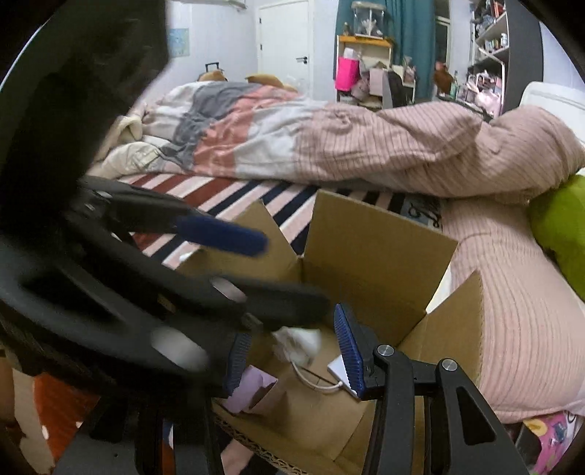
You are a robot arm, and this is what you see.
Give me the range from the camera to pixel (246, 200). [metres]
0.50 m
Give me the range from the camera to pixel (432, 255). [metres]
0.16 m
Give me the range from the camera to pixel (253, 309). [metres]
0.07 m
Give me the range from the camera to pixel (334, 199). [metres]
0.19 m
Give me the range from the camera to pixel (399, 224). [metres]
0.16 m
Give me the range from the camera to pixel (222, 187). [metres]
0.54 m
